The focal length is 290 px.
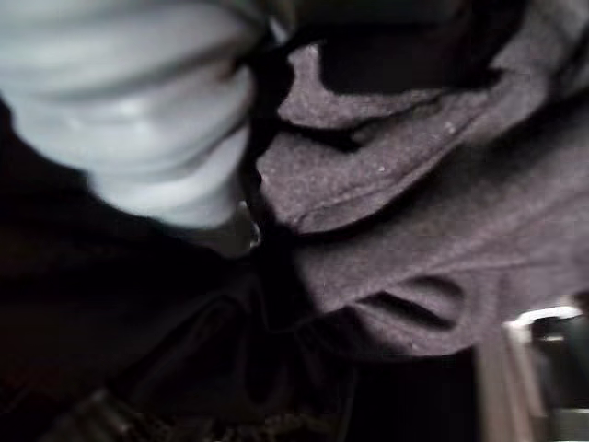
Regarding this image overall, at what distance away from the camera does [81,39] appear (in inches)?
1.83

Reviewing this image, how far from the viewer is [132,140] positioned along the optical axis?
0.062 metres

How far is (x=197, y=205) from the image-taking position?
0.077m

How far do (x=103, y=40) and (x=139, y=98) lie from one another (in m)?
0.011

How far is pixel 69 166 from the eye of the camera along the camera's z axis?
7.6cm

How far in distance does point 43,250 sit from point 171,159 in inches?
1.72

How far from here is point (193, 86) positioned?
2.37 inches

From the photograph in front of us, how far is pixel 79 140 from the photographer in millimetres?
63

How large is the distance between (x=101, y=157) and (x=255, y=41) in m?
0.042

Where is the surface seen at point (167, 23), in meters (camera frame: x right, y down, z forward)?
(-0.019, -0.035, 0.049)

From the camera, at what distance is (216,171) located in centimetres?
7.5

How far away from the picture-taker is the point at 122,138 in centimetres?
6.2

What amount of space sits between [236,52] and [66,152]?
0.143 ft

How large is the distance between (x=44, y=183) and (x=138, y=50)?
55mm

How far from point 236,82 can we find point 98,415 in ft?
0.294

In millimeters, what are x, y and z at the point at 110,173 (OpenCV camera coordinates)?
(-40, -15, 69)

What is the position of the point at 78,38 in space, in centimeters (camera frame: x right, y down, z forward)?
(-3.2, -3.1, 4.6)

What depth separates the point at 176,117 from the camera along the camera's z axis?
0.202 ft
